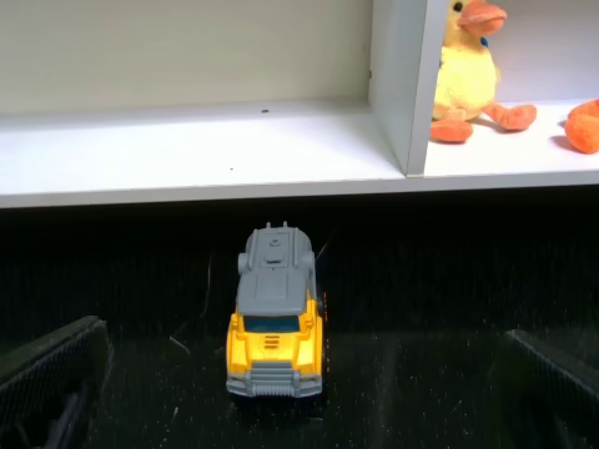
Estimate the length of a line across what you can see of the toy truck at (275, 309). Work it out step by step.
Physical size ≈ 10.7 cm
Endpoints: (275, 228), (275, 395)
Size in pixels = 395 - 228 = 167 px
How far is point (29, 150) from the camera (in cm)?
37.7
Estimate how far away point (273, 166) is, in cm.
31.9
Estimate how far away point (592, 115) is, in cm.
30.4
